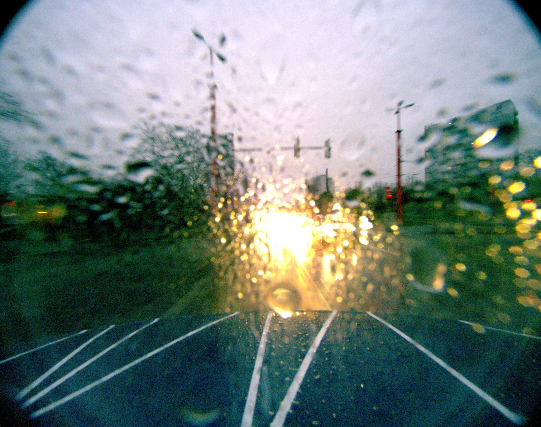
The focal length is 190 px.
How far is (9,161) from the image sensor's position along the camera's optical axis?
35250 millimetres

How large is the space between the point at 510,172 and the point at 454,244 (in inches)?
3913

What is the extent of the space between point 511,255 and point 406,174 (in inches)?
367

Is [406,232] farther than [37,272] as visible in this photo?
Yes

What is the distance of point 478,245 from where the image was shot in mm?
8349

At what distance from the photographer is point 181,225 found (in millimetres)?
20750

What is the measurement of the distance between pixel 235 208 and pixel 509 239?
1717 inches

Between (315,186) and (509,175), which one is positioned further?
(509,175)

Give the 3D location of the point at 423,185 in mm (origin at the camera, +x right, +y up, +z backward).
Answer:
(49985, 10040, -62350)

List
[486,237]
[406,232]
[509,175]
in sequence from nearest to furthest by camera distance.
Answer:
[486,237] < [406,232] < [509,175]

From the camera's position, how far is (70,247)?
1153cm

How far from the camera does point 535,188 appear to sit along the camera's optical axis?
5052 cm

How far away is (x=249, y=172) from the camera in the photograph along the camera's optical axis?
31.6 meters

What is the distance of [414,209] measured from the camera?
5613 centimetres

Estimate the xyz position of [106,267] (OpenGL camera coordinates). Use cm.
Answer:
(-568, -180, -655)

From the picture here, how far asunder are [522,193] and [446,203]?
50.6ft

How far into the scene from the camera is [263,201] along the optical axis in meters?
70.2

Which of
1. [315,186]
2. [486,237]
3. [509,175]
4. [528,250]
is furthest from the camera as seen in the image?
[509,175]

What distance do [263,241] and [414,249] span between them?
7.54 metres

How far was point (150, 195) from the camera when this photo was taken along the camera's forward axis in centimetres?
2026

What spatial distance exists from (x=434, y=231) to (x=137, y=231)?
80.2 feet

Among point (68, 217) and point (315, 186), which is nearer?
point (68, 217)

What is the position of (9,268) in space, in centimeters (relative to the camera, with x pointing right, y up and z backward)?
(-967, -196, -701)
